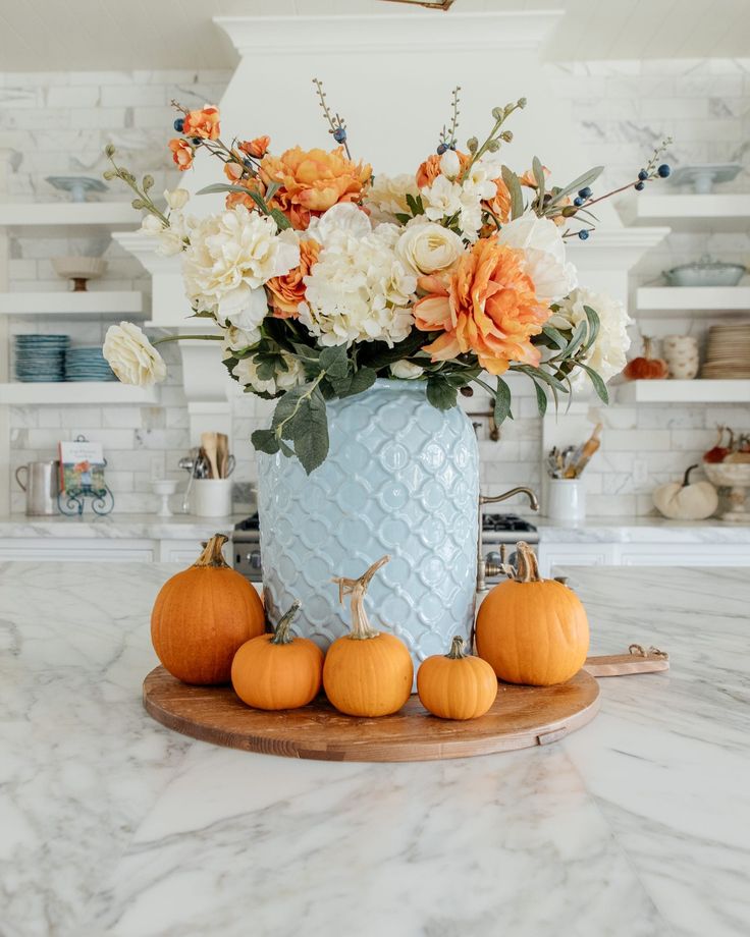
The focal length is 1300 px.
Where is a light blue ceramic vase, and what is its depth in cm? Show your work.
Location: (376, 516)
Edge pixels: (325, 647), (409, 382)
Apparent size = sqrt((409 - 325)**2 + (647 - 382)**2) = 278 px
True size ~ 25.9 cm
Distance = focal length * true size / apparent size = 1300 * 25.9 / 278 = 121.1 cm
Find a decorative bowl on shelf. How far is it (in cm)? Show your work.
Location: (704, 175)
Edge pixels: (670, 180), (741, 169)
Apparent size = sqrt((741 - 670)**2 + (180 - 169)**2) = 72 px
True size ~ 20.4 cm
Distance = focal length * true size / apparent size = 1300 * 20.4 / 72 = 368.3 cm
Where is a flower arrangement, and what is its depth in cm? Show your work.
Location: (381, 275)
Edge pixels: (161, 251), (622, 308)
Apparent size = sqrt((622 - 161)**2 + (308 - 251)**2) = 465 px
True size ~ 40.1 cm
Distance = focal length * true size / apparent size = 1300 * 40.1 / 465 = 112.1 cm
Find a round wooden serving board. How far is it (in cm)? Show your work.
Location: (370, 734)
Edge pixels: (147, 710), (590, 719)
Apparent size = sqrt((590 - 147)**2 + (719 - 710)**2) = 443 px
True size ~ 38.6 cm
Distance = focal length * true size / apparent size = 1300 * 38.6 / 443 = 113.3 cm
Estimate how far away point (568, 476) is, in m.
3.643
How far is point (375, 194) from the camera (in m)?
1.195
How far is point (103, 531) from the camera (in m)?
3.401
